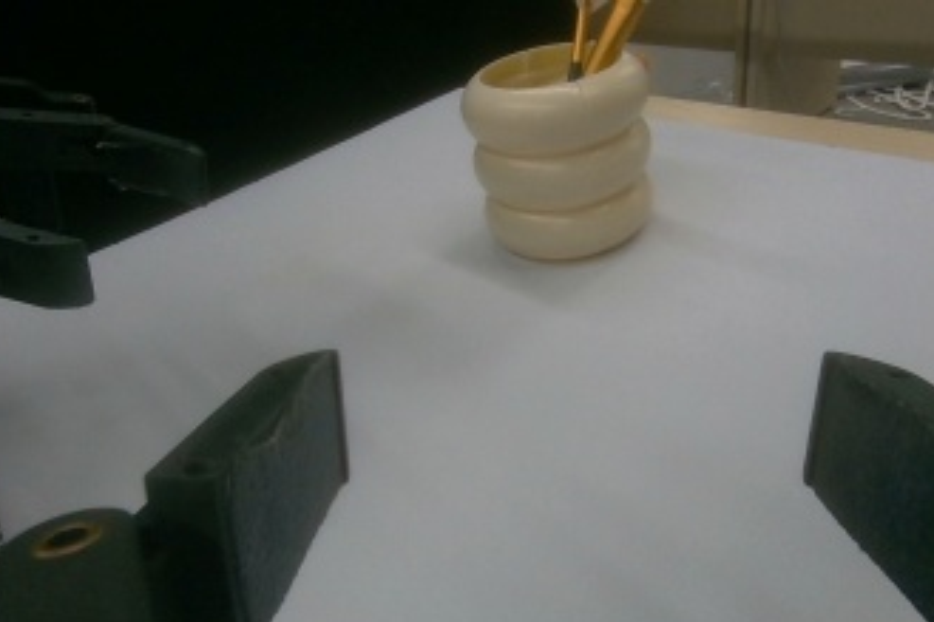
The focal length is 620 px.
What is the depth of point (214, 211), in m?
0.492
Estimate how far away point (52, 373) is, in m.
0.350
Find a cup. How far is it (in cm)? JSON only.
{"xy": [563, 149], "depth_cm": 31.1}
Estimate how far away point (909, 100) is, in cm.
185.8
